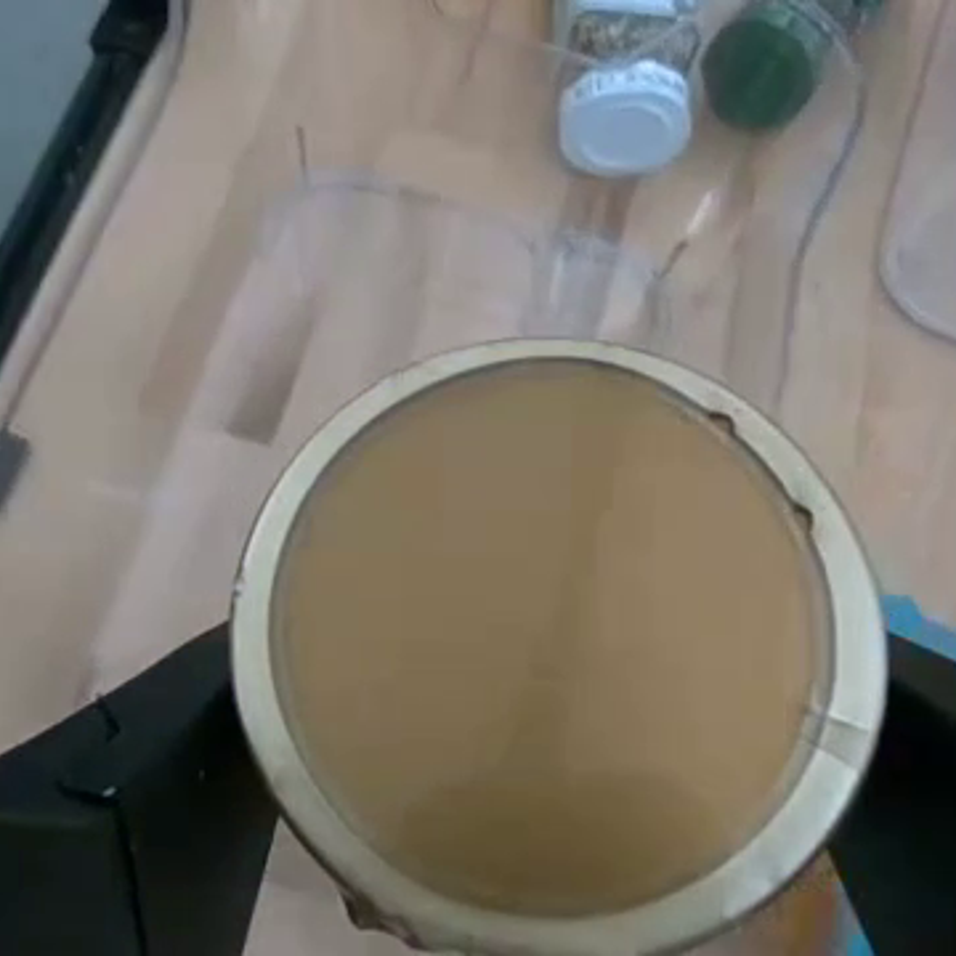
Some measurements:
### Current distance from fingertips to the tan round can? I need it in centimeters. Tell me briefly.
The tan round can lies roughly 3.0 cm from the fingertips.

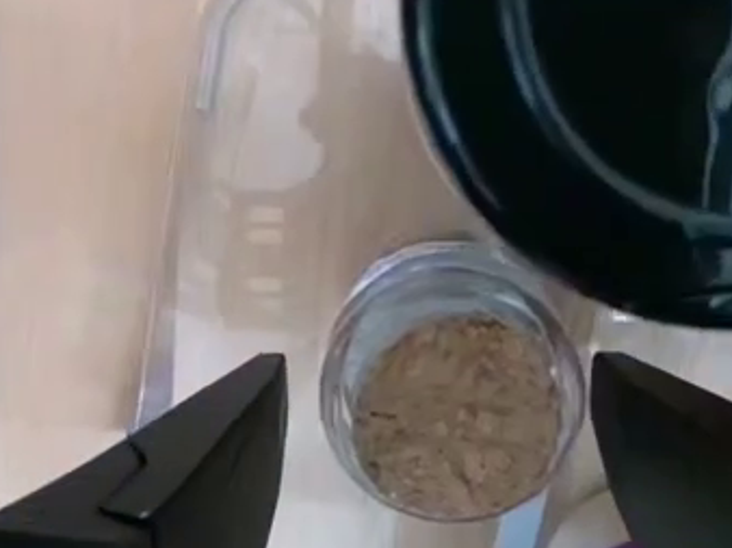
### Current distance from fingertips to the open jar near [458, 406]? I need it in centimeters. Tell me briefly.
The open jar near [458, 406] lies roughly 1.3 cm from the fingertips.

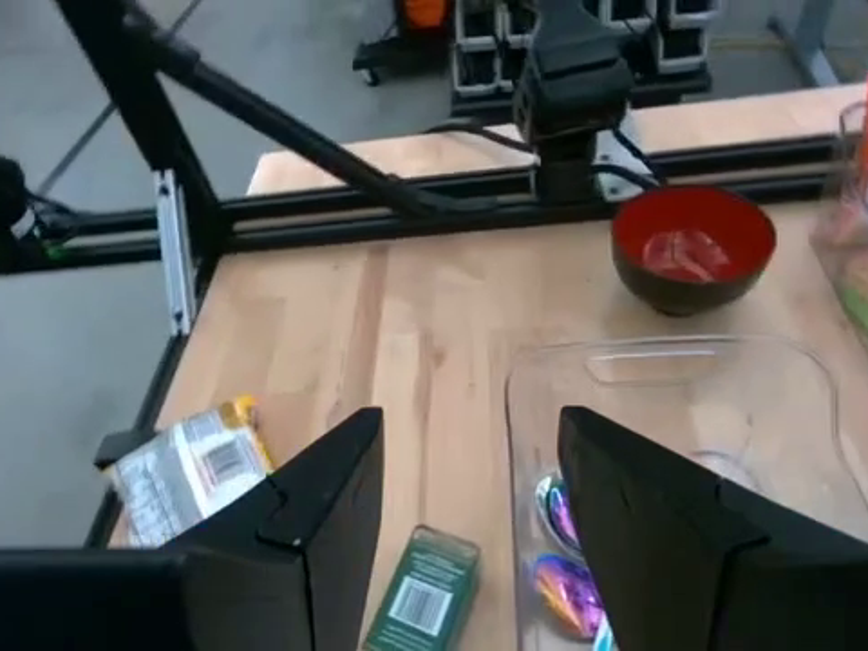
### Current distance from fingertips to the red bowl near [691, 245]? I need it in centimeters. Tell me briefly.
The red bowl near [691, 245] lies roughly 42.2 cm from the fingertips.

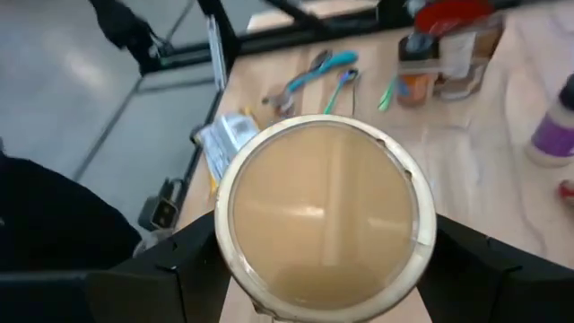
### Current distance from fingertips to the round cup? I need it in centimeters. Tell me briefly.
The round cup lies roughly 2.9 cm from the fingertips.

